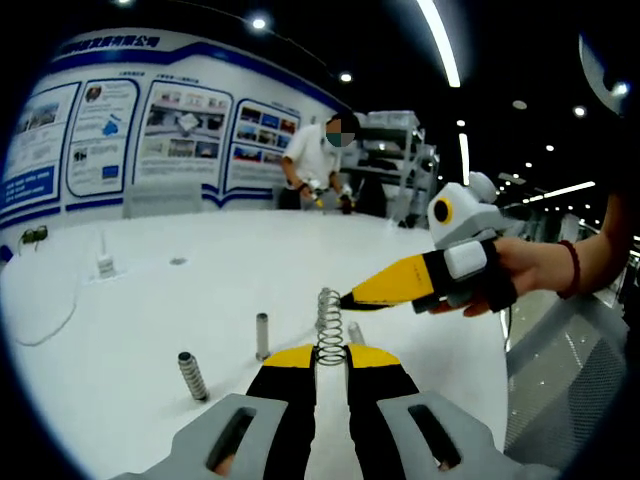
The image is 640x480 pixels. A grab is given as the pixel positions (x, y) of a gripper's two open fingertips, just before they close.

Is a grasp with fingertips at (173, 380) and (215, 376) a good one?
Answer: Yes

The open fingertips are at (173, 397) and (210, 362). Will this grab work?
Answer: Yes

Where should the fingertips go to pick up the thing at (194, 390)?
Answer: [[169, 387], [219, 373]]

